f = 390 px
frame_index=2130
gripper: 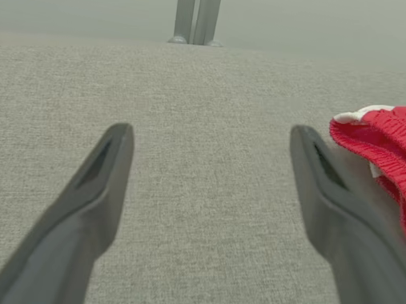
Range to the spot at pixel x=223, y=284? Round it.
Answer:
20 cm.
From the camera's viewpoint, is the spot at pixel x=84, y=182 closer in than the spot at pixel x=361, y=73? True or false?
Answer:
True.
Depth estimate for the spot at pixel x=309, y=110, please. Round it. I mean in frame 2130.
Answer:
34 cm.
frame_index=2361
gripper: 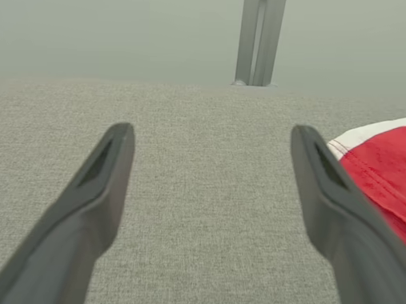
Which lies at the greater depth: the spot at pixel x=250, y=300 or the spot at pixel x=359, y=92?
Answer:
The spot at pixel x=359, y=92.
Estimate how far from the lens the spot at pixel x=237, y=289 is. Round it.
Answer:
24 cm.
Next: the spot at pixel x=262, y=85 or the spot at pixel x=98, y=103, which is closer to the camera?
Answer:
The spot at pixel x=98, y=103.
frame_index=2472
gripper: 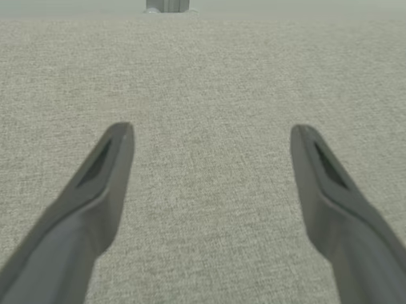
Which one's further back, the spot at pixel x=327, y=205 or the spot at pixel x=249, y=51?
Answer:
The spot at pixel x=249, y=51.
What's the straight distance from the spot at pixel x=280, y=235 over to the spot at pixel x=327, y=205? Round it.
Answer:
11 cm.
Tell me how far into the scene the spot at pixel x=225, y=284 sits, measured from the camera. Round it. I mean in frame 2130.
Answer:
20 cm.
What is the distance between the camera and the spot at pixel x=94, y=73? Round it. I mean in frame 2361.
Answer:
81 cm.
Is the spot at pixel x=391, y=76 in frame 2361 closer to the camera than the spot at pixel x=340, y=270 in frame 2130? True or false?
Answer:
False.
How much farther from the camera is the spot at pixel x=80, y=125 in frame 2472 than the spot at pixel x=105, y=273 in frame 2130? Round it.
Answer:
3 cm.
